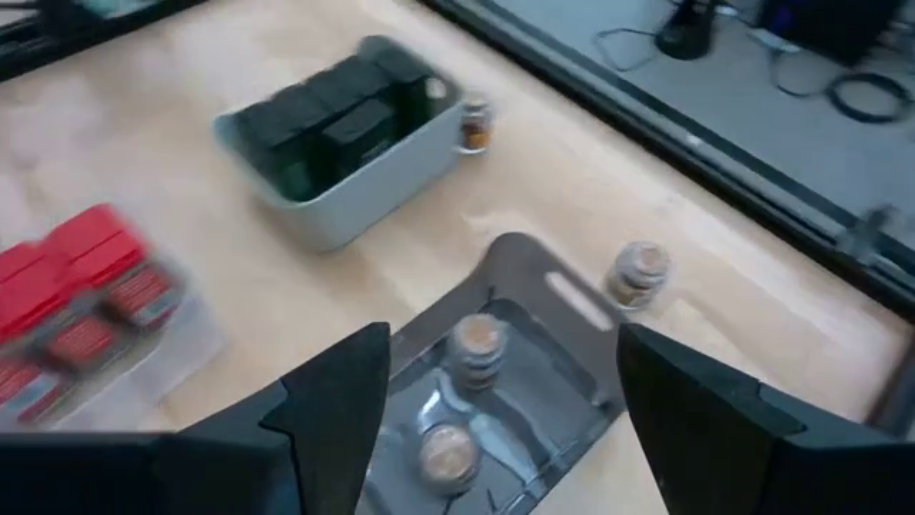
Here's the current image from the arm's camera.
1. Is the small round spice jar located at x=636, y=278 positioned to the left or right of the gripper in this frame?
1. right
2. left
1
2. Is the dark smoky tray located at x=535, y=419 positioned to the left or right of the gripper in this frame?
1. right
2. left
1
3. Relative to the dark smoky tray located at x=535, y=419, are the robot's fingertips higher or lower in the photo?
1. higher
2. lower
1
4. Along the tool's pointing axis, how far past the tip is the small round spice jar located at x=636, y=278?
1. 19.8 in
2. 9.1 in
2
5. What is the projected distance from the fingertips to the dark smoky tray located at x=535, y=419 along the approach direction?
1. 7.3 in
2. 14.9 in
1
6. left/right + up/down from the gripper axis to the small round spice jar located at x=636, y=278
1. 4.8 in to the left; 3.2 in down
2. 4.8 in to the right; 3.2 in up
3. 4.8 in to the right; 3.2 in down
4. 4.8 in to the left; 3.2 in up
3
